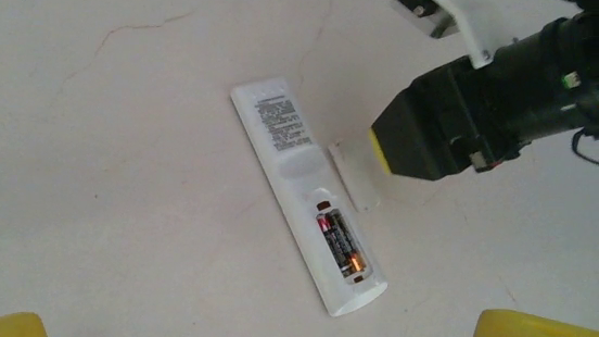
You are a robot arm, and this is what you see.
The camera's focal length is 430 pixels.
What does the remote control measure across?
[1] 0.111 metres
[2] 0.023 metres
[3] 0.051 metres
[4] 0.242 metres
[3] 0.051 metres

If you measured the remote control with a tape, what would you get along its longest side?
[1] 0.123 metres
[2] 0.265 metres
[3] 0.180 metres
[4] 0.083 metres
[3] 0.180 metres

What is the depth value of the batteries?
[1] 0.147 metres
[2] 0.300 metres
[2] 0.300 metres

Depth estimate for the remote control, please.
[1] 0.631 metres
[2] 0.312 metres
[2] 0.312 metres

